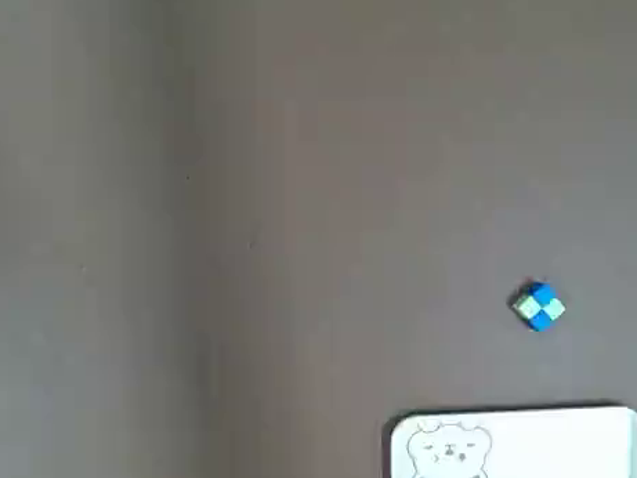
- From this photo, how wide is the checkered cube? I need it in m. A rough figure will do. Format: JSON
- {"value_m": 0.05}
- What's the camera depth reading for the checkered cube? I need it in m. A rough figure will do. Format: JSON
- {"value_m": 0.61}
